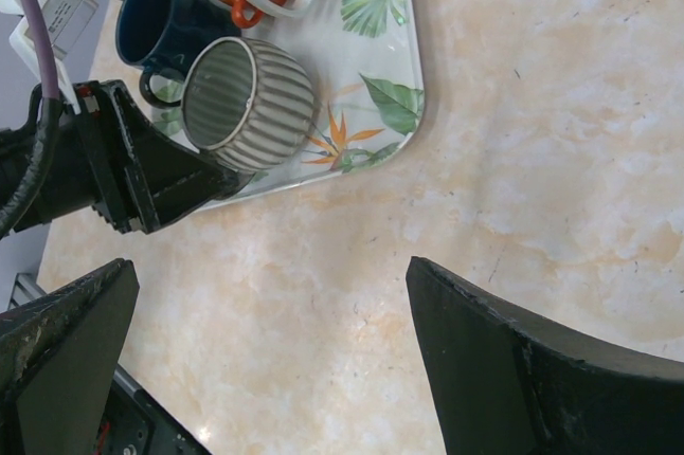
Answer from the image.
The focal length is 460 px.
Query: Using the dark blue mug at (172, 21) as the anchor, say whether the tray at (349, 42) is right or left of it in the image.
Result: right
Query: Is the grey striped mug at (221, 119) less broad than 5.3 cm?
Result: No.
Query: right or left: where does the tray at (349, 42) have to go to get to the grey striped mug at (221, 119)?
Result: left
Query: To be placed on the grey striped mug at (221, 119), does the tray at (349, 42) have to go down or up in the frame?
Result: down
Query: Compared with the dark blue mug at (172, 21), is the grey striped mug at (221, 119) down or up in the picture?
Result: down
